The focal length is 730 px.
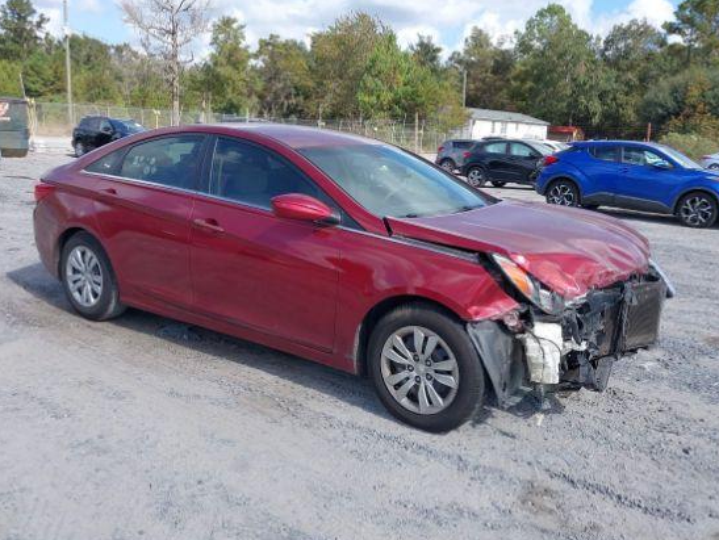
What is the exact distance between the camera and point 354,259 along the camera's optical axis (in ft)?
13.7

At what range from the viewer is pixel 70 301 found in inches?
238

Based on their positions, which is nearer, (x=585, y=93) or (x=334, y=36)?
(x=334, y=36)

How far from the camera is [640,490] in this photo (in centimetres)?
348

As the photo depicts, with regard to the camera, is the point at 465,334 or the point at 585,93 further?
the point at 585,93

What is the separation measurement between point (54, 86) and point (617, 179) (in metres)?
70.5

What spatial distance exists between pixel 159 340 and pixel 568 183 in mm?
11380

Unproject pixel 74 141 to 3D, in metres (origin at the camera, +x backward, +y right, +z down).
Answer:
(-29.56, -11.53, -5.21)

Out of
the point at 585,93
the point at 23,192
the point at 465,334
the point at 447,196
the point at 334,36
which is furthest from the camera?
the point at 585,93

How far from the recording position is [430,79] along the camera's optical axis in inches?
2071

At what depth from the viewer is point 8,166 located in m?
21.3

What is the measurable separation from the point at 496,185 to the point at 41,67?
211 ft

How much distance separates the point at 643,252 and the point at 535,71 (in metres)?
78.0

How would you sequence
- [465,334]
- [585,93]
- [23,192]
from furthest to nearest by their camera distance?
[585,93] > [23,192] > [465,334]

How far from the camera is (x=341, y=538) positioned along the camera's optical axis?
308 centimetres

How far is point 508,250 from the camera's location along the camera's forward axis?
393 cm

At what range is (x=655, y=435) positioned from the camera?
407 centimetres

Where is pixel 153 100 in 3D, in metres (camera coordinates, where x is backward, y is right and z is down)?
(-60.51, -17.10, -14.06)

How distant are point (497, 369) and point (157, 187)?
9.50 feet

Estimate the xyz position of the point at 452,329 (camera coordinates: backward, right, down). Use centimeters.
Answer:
(-383, 49, 31)

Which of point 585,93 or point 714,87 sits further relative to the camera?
point 585,93

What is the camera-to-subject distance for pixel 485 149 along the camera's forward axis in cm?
2152

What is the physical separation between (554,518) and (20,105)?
25.4m
